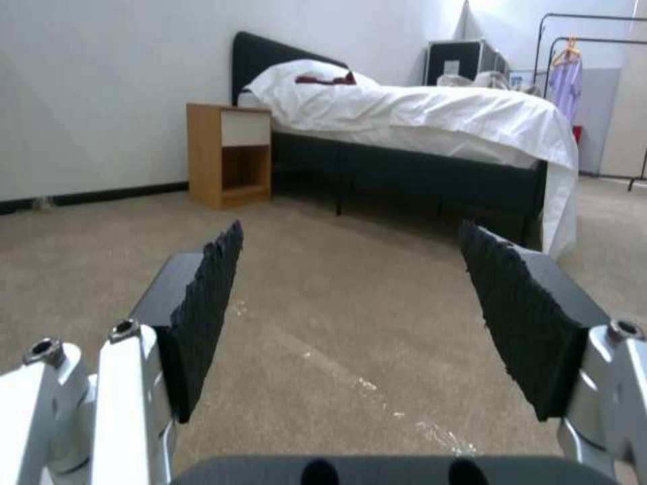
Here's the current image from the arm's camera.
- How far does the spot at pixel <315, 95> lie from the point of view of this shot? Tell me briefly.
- The spot at pixel <315, 95> sits about 1.96 meters away.
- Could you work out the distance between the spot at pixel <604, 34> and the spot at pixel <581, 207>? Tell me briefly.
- Around 3.09 meters.
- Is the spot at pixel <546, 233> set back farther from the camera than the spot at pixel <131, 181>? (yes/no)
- No
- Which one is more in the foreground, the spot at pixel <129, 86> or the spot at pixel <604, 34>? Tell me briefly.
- The spot at pixel <129, 86> is nearer.
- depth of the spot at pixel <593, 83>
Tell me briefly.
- 4.71 meters or so.
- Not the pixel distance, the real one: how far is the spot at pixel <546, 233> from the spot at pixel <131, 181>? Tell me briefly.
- About 2.11 meters, straight-line.
